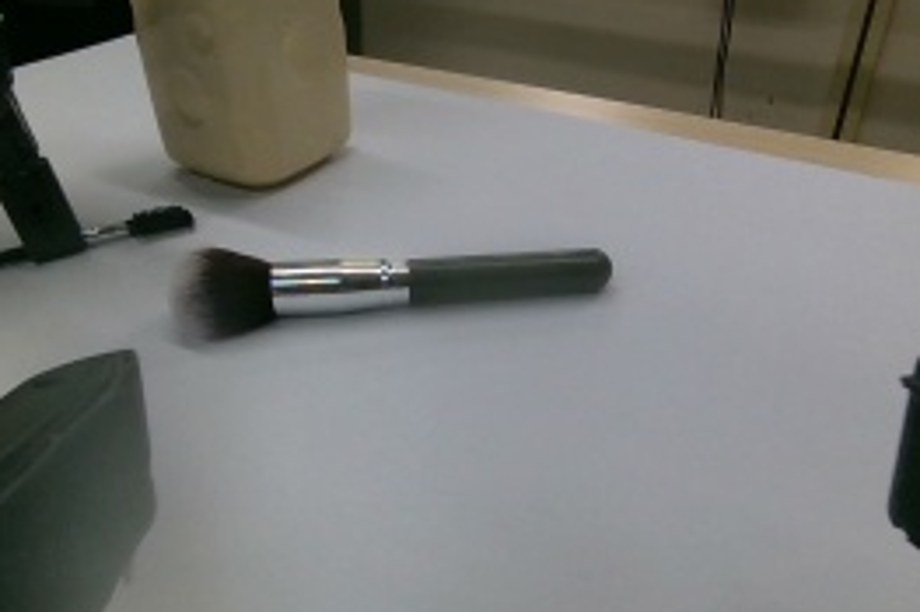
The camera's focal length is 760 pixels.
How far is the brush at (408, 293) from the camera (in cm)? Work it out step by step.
Physical size: about 15.9 cm
Opposite edges: (176, 293), (596, 293)
Apparent size = 596 - 176 = 420 px
Distance = focal length * physical size / apparent size = 760 * 15.9 / 420 = 28.8 cm
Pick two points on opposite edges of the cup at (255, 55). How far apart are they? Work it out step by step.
Physical size: about 9.7 cm
Opposite edges: (145, 67), (343, 46)
Apparent size = sqrt((343 - 145)^2 + (67 - 46)^2) = 199 px
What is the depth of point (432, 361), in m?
0.265
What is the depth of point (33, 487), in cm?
6.4
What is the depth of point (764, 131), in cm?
49.7
